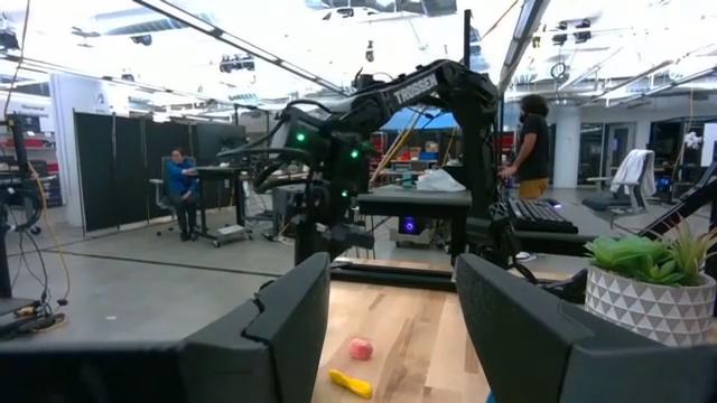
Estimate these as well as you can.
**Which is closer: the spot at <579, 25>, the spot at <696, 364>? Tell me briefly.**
The spot at <696, 364>, it seems.

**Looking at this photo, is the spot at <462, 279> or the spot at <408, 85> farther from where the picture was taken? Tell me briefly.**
Looks like the spot at <408, 85>.

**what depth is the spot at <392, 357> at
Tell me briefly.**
523 mm, roughly.

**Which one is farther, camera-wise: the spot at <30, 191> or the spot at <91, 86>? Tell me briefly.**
The spot at <91, 86>, by depth.

